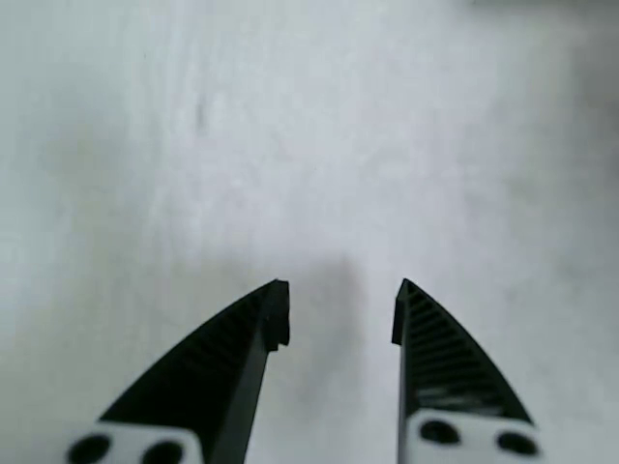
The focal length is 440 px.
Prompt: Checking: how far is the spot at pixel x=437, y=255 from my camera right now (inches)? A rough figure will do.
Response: 6 inches.

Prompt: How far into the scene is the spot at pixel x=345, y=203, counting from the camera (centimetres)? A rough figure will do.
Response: 15 centimetres.

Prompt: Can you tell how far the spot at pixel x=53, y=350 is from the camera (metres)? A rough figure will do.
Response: 0.16 metres.

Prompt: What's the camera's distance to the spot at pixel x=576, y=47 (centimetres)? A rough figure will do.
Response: 15 centimetres.

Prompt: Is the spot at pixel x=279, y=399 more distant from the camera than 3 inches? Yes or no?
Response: Yes.

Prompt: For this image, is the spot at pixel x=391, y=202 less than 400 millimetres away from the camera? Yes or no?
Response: Yes.

